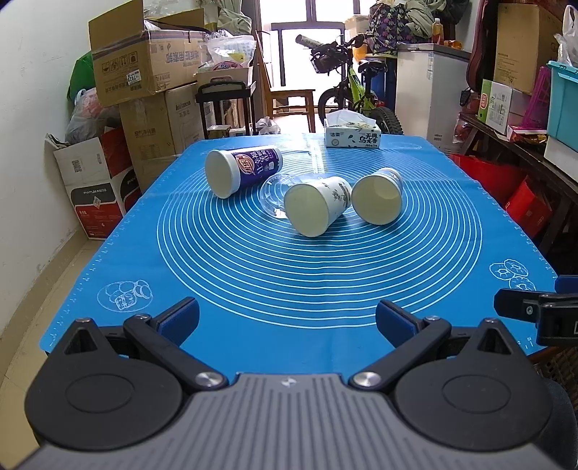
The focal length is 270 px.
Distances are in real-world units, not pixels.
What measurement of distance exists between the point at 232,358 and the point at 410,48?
194.7 centimetres

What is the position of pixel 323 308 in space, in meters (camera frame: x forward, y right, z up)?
(0.253, 0.032, -0.068)

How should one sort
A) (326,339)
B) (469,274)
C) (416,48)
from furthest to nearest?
1. (416,48)
2. (469,274)
3. (326,339)

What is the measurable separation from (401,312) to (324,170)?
16.88 inches

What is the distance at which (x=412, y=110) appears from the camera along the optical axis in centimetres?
150.4

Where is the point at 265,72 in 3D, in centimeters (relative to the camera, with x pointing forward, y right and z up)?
(175.2, -19.0, 123.7)

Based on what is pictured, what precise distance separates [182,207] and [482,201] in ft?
1.748

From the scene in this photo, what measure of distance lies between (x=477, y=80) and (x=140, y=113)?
1.531m

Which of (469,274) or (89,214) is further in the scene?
(89,214)

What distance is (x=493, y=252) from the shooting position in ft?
0.971

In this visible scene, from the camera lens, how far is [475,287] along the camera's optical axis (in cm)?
25.3

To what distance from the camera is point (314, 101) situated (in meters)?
1.857

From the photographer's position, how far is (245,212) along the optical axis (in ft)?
1.305

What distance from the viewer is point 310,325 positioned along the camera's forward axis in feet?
0.782

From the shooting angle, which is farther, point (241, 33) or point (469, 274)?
point (241, 33)

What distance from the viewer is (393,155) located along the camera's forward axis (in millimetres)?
571

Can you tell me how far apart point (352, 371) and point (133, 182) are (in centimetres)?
116.1

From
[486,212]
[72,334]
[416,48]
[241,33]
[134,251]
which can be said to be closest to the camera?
[72,334]

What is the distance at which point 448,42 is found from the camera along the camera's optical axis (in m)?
1.091

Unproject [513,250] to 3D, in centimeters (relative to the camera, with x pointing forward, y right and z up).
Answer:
(29.6, 32.6, -1.9)

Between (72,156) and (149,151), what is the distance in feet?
1.369

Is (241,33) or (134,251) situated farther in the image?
(241,33)

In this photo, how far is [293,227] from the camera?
362mm
